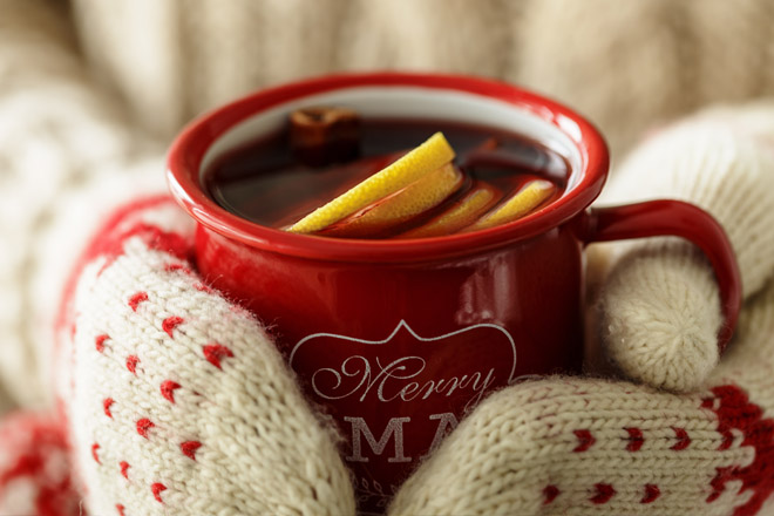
(1) Check whether the width of the red mug at (426, 289) is under 10 centimetres. (Y/N)
Solution: Y.
